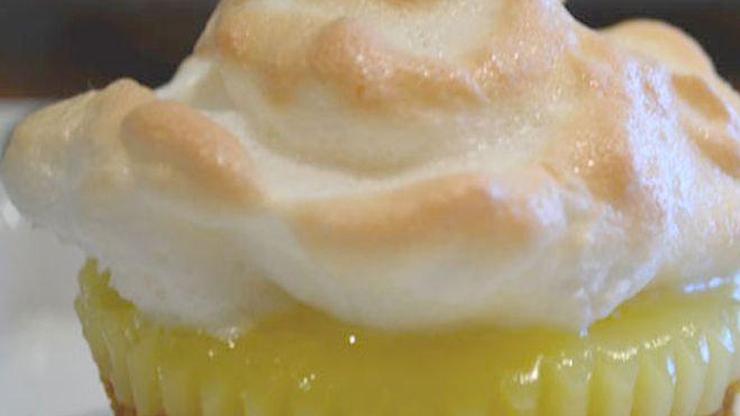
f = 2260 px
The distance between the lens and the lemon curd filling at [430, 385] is 8.5 in.
